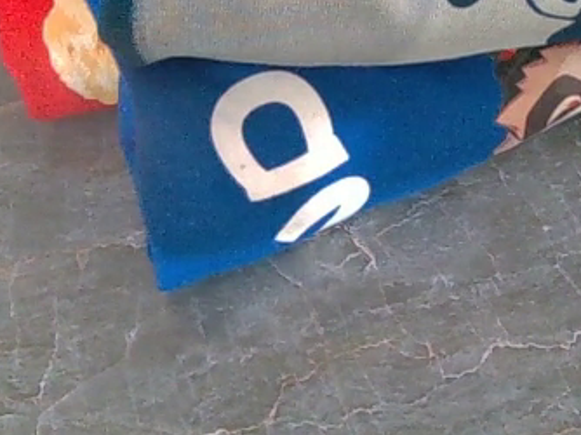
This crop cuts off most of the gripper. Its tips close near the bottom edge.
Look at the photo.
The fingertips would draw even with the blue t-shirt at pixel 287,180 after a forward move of 7.3 centimetres.
